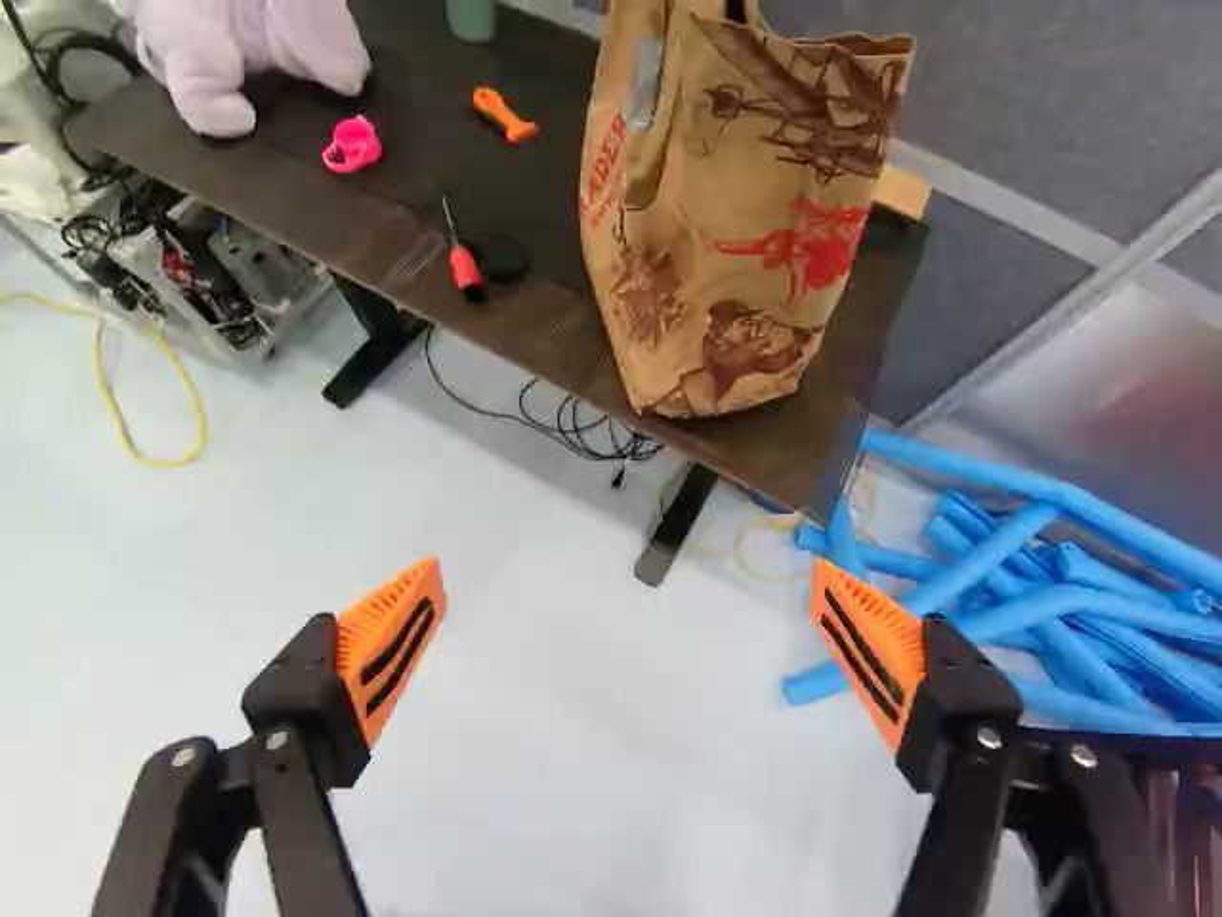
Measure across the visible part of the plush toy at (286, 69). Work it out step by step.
Physical size: about 27.5 cm
Edge pixels: (147, 69), (369, 69)
Size in pixels = 369 - 147 = 222 px
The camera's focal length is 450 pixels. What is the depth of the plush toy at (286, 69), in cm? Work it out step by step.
Distance from the camera = focal length * physical size / size in pixels = 450 * 27.5 / 222 = 55.7 cm
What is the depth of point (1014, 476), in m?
0.996
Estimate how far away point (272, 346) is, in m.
1.167
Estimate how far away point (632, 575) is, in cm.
104.3
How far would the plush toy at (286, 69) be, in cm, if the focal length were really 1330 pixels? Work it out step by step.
Distance from the camera = focal length * physical size / size in pixels = 1330 * 27.5 / 222 = 164.8 cm
